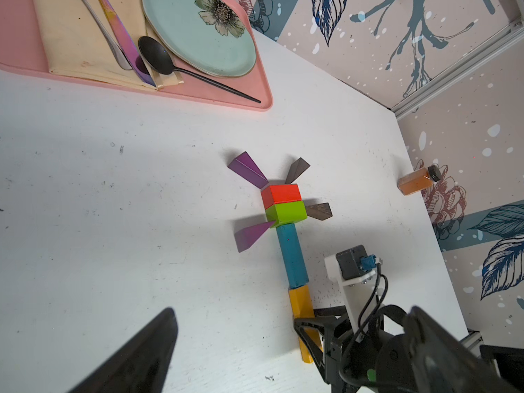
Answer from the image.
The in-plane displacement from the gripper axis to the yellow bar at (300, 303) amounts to 1.5 centimetres to the right and 21.4 centimetres down.
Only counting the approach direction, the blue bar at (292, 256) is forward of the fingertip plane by 21.7 centimetres.
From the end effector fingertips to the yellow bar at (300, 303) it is 27.4 centimetres.
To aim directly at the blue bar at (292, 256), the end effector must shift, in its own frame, down.
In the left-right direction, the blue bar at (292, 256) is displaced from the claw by 0.4 centimetres to the right.
